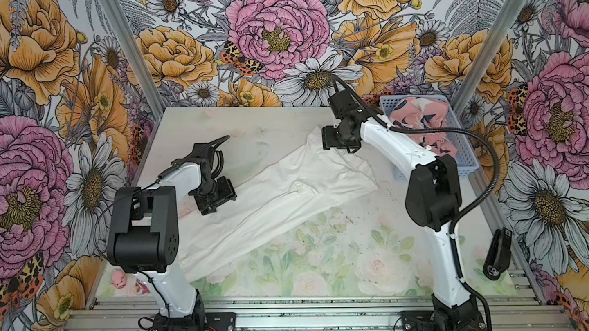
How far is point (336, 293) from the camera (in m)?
0.811
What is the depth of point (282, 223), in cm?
92.2
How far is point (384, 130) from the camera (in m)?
0.680
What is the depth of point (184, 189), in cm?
62.3
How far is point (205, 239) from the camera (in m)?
0.898
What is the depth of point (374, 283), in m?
0.828
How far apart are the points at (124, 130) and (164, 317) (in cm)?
63.1
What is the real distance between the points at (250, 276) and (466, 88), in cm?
100.6
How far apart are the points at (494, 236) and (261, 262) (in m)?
0.677
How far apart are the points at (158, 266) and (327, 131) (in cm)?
56.4
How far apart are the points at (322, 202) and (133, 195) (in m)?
0.591
